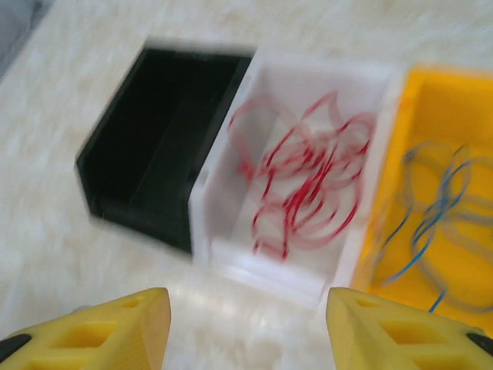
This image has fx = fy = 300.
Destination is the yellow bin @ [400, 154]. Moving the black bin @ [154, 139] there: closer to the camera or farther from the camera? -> closer
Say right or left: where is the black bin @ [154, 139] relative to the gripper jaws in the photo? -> left
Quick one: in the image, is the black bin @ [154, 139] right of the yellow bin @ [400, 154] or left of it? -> left
